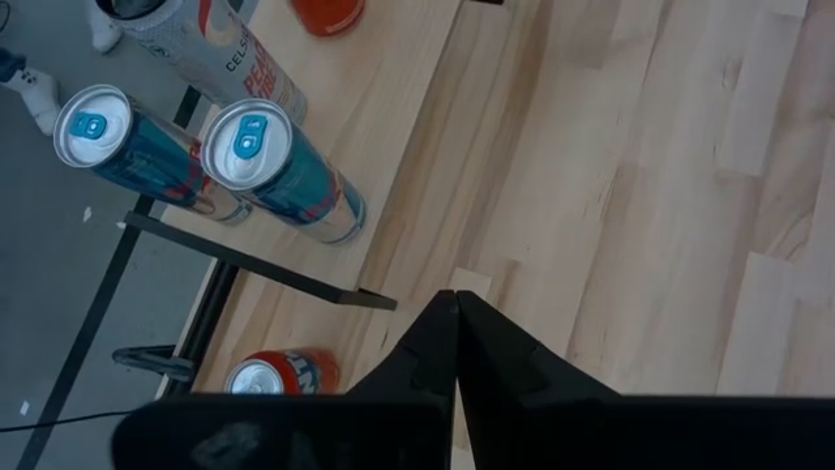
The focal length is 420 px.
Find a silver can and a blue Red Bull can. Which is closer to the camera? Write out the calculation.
Silver can: pixel (192, 31), depth ≈ 24.2 cm
Blue Red Bull can: pixel (262, 161), depth ≈ 21.5 cm
Depths: 21.5 < 24.2
Answer: blue Red Bull can
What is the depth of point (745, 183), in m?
0.429
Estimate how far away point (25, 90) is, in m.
1.710
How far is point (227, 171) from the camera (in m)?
0.217
